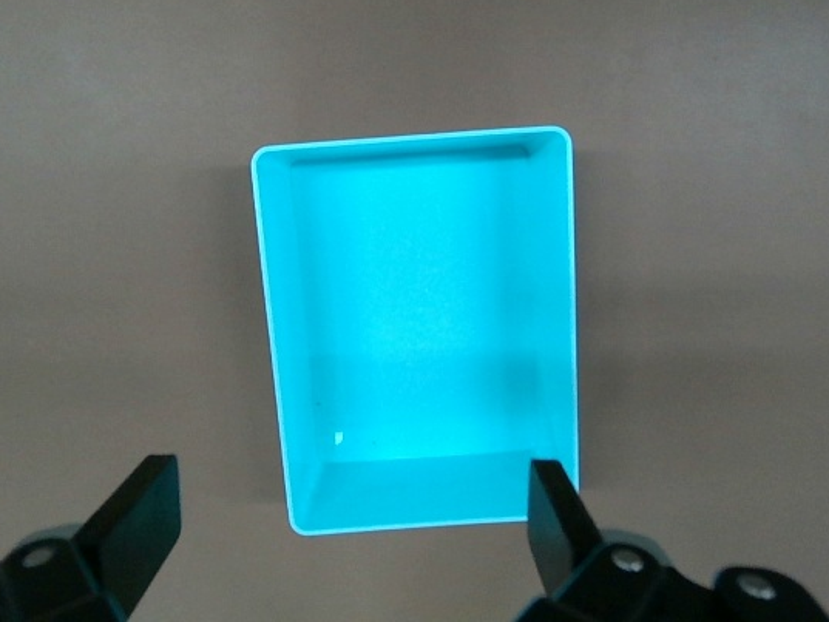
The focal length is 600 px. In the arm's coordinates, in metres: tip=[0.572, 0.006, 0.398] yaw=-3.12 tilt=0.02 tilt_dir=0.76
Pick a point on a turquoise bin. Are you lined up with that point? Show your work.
Turquoise bin: at (417, 252)
Going straight down, the gripper lands at: (388, 263)
Offset right in the picture ≈ 0.027 m
Offset up in the picture ≈ 0.010 m
Picture right, in the arm's axes = (cos(yaw), sin(yaw)) = (cos(-3.12), sin(-3.12)) = (-1.000, -0.022)
Picture up, in the arm's axes = (-sin(yaw), cos(yaw)) = (0.022, -1.000)
Move = offset right × picture right + offset up × picture up = 0.027 × (-1.000, -0.022) + 0.010 × (0.022, -1.000) = (-0.027, -0.011) m
New position = tip + move = (0.572, 0.006) + (-0.027, -0.011) = (0.545, -0.005) m
Length of the move = √((-0.027)² + (-0.011)²) = 0.029 m
Lined up (within 0.02 m)? 0.029 ≥ 0.02, so no
